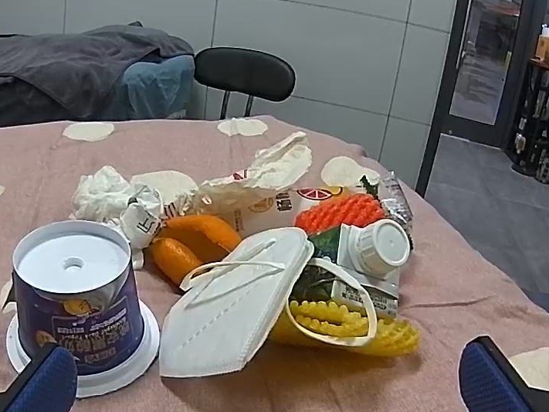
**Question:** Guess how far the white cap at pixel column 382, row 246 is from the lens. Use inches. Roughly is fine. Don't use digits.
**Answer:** ten inches

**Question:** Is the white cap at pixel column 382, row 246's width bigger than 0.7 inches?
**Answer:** yep

